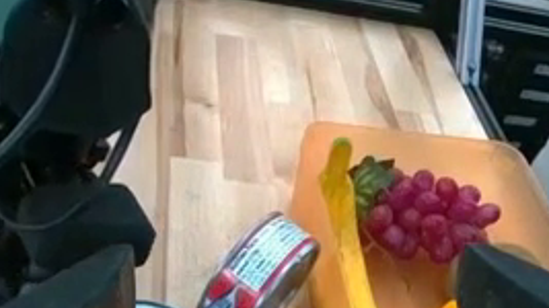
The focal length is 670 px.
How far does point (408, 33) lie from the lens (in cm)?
80.6

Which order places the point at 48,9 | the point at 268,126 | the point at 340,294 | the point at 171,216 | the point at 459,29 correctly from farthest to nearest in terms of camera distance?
1. the point at 459,29
2. the point at 268,126
3. the point at 171,216
4. the point at 340,294
5. the point at 48,9

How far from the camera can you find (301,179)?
0.504 meters

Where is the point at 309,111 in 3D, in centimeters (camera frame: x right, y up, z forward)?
(3.2, 4.0, 64.0)

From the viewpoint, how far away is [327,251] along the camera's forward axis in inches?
17.84

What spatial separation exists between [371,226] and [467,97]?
0.990 feet

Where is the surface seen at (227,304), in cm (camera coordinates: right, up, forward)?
(-2.7, -8.6, 37.9)

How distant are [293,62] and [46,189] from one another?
0.417 metres

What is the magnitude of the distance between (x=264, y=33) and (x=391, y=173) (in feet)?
0.897

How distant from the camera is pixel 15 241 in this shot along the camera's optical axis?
38.2 centimetres

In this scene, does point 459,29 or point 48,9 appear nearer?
point 48,9

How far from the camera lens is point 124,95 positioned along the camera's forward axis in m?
0.270

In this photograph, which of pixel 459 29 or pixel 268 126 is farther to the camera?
pixel 459 29

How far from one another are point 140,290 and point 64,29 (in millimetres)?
234

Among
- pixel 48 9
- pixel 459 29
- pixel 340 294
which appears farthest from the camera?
pixel 459 29

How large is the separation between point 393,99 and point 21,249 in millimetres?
425

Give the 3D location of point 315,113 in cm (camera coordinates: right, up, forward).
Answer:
(3.8, 3.8, 64.0)

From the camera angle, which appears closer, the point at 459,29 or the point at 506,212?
the point at 506,212

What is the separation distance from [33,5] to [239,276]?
0.640ft

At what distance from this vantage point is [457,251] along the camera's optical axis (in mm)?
488

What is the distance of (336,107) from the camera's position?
25.77 inches

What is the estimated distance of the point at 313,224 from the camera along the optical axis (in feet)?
1.561

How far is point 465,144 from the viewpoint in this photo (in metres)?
0.544
